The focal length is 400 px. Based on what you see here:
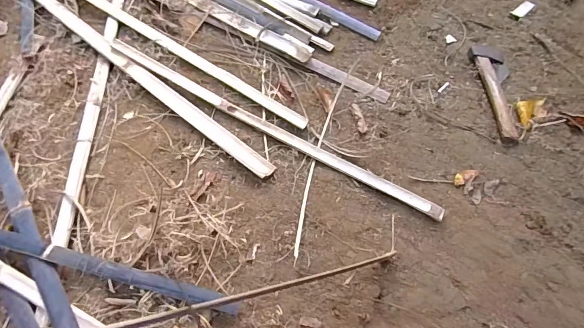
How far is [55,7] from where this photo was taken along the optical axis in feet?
3.577

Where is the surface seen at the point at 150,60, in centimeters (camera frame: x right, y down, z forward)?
(-35.7, -26.1, 100.5)

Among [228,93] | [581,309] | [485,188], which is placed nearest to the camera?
[581,309]

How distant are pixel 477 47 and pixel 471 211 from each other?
0.436 m

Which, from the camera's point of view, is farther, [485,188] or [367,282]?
[485,188]

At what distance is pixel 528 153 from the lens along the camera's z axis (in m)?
0.870

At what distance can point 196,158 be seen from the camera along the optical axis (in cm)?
87.1

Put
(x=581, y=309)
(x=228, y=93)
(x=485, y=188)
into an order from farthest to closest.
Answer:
(x=228, y=93)
(x=485, y=188)
(x=581, y=309)

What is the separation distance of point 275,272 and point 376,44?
634 mm

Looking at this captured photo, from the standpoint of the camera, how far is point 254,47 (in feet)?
3.328

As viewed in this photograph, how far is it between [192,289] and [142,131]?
0.394m

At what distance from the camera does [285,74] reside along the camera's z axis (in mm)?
982

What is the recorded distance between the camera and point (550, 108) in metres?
0.923

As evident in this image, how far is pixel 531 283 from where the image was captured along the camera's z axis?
74.4cm

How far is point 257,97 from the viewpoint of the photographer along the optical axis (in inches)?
37.23

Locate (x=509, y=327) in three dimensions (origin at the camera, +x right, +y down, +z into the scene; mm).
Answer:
(390, 292, 712)

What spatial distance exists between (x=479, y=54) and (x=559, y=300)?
1.888ft

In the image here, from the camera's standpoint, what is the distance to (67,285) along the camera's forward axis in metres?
0.746

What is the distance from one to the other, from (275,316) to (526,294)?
0.464 metres

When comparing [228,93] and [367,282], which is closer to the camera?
[367,282]

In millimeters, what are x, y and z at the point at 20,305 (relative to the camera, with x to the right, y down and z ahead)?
(-496, 259, 727)

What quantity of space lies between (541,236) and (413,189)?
260 millimetres

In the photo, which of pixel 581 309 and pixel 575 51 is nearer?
pixel 581 309
